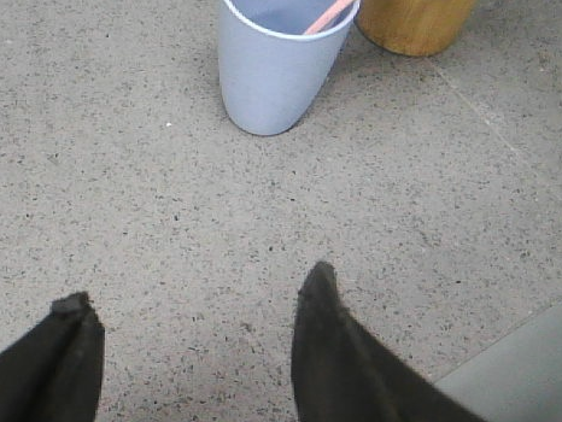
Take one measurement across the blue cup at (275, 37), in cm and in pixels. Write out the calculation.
Real span ≈ 7.1 cm
Edges: (218, 37), (345, 37)
Span in pixels = 345 − 218 = 127 px
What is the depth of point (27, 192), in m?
0.374
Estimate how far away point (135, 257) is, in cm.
35.6
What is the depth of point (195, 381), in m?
0.322
